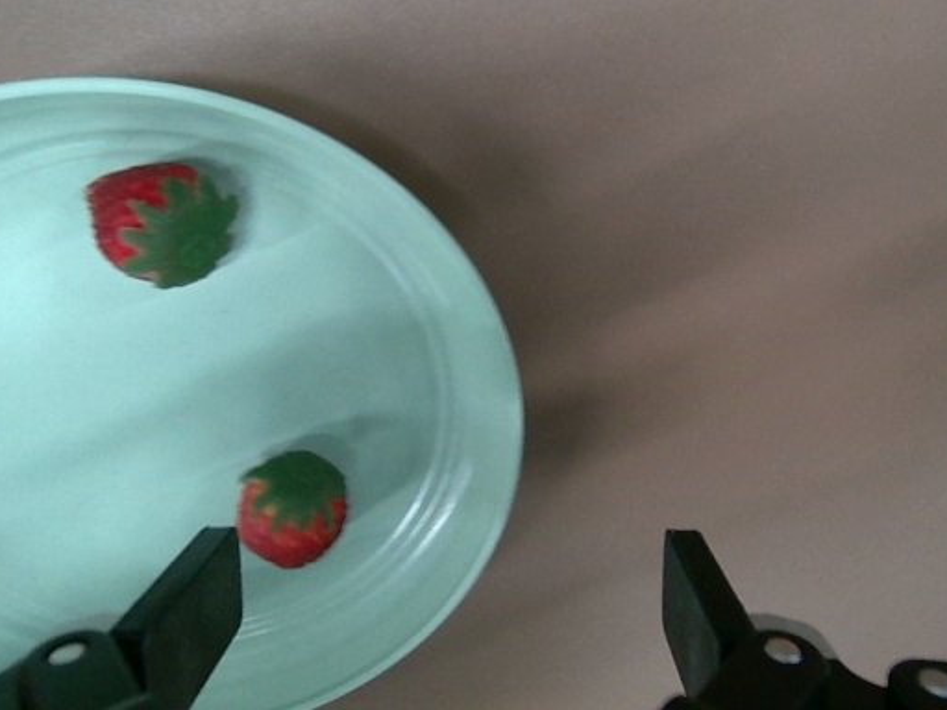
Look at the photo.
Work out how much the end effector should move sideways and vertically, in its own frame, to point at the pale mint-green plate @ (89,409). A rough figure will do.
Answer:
Left: 106 mm, up: 20 mm.
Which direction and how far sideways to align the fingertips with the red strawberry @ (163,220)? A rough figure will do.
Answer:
Left: 69 mm.
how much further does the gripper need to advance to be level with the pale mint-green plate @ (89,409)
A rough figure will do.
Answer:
~40 mm.
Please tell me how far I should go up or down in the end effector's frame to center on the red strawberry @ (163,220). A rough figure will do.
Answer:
Up: 74 mm.
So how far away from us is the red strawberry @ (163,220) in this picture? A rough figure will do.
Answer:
~168 mm.
